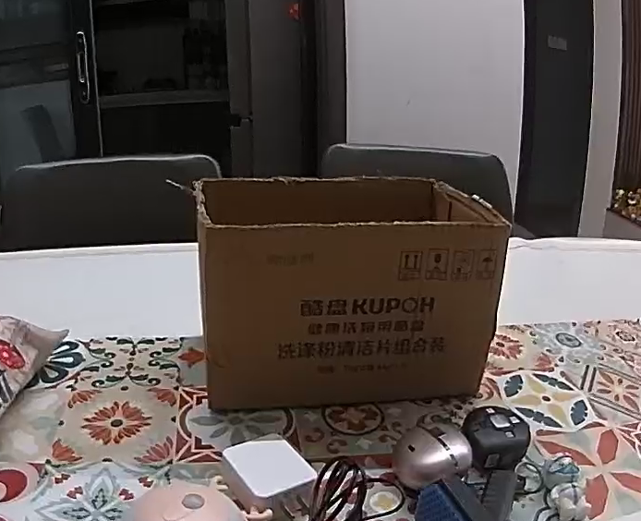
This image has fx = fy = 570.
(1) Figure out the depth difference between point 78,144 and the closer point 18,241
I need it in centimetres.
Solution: 76.6
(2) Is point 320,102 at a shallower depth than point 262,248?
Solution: No
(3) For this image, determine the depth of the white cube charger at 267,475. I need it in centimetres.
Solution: 32.7
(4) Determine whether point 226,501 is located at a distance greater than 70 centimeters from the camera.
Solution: No
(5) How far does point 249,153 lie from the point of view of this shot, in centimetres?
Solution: 182.1
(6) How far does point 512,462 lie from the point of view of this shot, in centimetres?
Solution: 36.9
